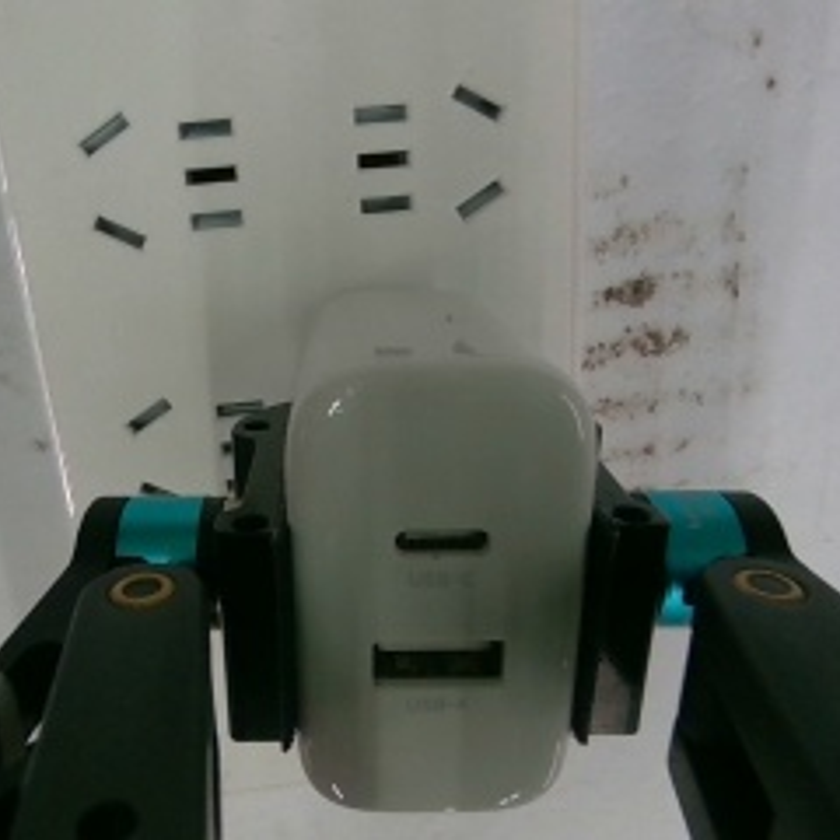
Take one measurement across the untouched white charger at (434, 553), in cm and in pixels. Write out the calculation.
Physical size ≈ 3.0 cm
Edges: (295, 539), (581, 568)
Size in pixels = sqrt((581 - 295)^2 + (568 - 539)^2) = 287 px
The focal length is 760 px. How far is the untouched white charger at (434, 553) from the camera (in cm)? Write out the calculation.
Distance = focal length * physical size / size in pixels = 760 * 3.0 / 287 = 7.9 cm
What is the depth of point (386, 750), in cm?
8.5
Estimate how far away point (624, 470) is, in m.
0.161
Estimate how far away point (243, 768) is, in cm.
17.5
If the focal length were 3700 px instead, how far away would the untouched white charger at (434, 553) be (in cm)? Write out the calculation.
Distance = focal length * physical size / size in pixels = 3700 * 3.0 / 287 = 38.7 cm
